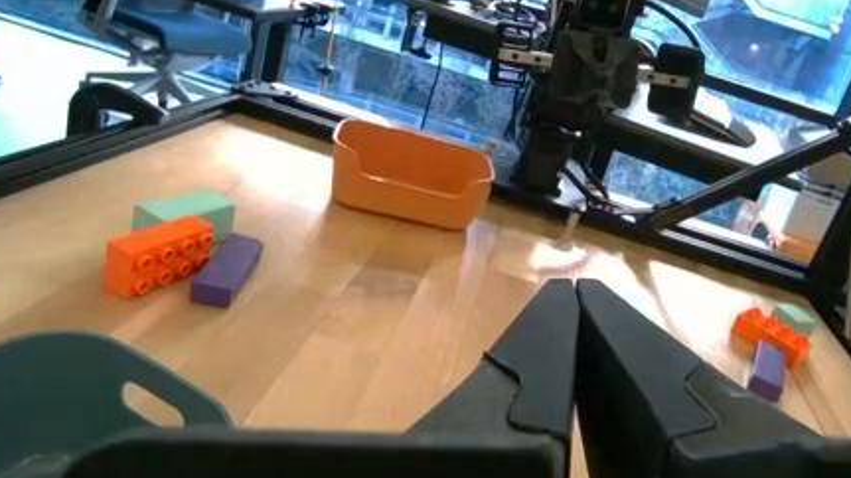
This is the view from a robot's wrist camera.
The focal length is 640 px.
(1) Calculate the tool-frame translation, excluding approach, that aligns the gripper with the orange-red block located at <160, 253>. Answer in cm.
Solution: 23.3 cm to the left, then 11.3 cm down
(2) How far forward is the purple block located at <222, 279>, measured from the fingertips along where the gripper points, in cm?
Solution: 27.3 cm
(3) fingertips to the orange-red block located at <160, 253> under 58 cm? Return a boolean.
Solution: True
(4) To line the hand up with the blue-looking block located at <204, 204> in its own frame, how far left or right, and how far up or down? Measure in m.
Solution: 0.236 m to the left, then 0.106 m down
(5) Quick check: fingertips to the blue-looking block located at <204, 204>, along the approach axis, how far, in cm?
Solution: 33.2 cm
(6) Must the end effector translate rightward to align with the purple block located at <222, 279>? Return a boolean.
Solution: False
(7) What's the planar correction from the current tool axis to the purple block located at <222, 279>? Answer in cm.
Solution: 20.2 cm to the left, then 13.5 cm down
